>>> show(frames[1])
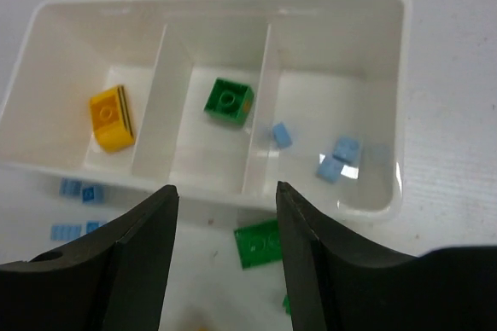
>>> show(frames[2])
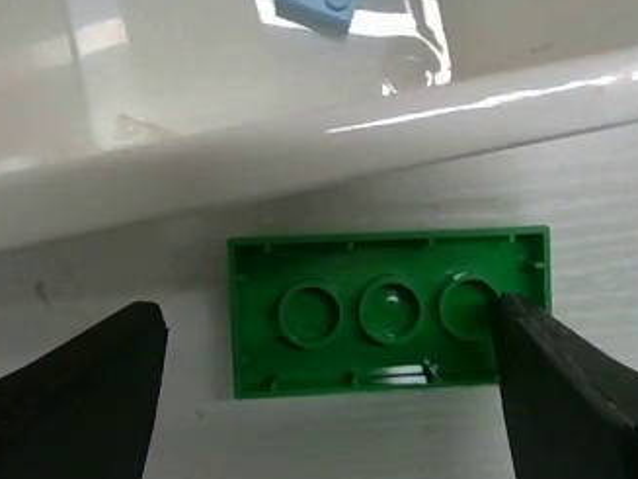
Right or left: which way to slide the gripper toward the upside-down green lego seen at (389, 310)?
right
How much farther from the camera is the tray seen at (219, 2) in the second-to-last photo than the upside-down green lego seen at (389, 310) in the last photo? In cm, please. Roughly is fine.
8 centimeters
